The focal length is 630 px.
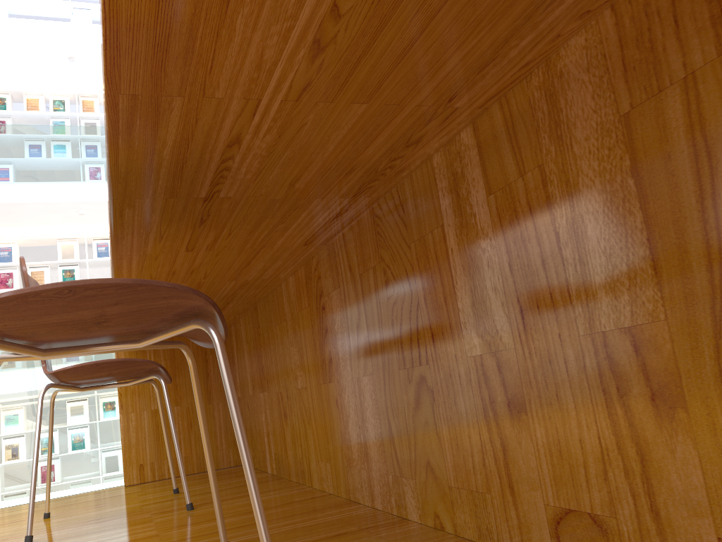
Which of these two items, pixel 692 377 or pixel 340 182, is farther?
pixel 340 182

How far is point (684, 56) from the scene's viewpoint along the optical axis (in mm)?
525

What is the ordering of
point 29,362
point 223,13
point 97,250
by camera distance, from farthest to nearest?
point 97,250 > point 29,362 > point 223,13

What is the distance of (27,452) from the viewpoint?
2281 mm

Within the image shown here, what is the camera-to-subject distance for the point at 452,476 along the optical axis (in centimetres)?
94

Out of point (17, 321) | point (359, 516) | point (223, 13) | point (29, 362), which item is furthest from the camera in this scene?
point (29, 362)

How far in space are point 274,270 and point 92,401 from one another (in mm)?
1262

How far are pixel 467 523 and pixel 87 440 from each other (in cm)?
191

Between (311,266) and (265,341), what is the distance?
0.59 metres

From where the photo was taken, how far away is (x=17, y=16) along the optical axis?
10.9 meters

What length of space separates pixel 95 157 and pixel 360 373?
23.2ft

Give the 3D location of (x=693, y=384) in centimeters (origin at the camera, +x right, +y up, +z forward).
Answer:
(29, -10, 54)

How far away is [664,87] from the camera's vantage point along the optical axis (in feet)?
1.79

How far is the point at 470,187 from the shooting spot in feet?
2.76

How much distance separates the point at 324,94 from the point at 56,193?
23.8 ft

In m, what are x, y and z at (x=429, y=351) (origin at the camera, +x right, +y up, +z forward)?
(0.11, -0.13, 0.98)

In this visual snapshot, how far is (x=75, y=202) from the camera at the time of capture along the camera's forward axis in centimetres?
715

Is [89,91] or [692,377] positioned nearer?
[692,377]

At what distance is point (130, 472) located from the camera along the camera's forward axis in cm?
235

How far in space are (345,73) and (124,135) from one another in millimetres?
268

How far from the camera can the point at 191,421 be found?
247 cm

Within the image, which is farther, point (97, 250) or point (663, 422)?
point (97, 250)

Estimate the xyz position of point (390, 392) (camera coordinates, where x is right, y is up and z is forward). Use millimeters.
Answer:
(54, -218, 1129)
